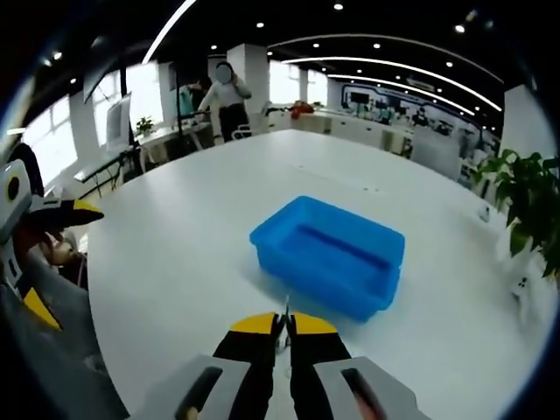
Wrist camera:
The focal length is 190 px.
(1) How far does the camera sit from the point at [159, 191]? Reply in plain English.
Solution: 0.42 m or so.
(2) distance the point at [284, 76] and the point at [420, 129]
Reply in plain English.
Solution: About 4.88 m, straight-line.
(3) Camera-to-point at [161, 158] range? Reply in plain English.
Solution: Estimated at 2.33 m.
(4) From where this photo was taken, how far away is the point at [266, 193]? Reply in plain English.
Solution: 0.39 m.
(5) Depth to the point at [383, 119], please. Reply in plain English.
Solution: It's 3.91 m away.
